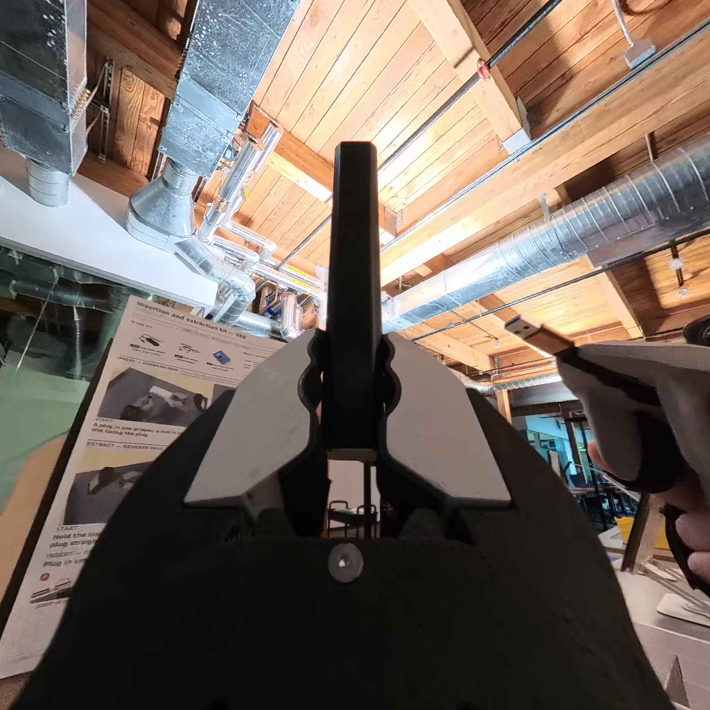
How far does the instruction poster located at (115, 434) lie from the point of view of this shot?
(A) 61 centimeters
(B) 99 centimeters
(C) 37 centimeters
(D) 160 centimeters
=> (C)
Camera-to-point at (229, 279) range?
(A) 161 centimeters
(B) 277 centimeters
=> (B)
Tell me the distance from the viewpoint to the wooden ceiling located at (391, 96).
(A) 324 centimeters
(B) 208 centimeters
=> (B)
Checking: how far is the point at (384, 95) from my camera right now?
(A) 208 centimeters
(B) 367 centimeters
=> (A)
depth of the black USB hub located at (354, 292)
(A) 62 centimeters
(B) 13 centimeters
(C) 28 centimeters
(D) 6 centimeters
=> (B)
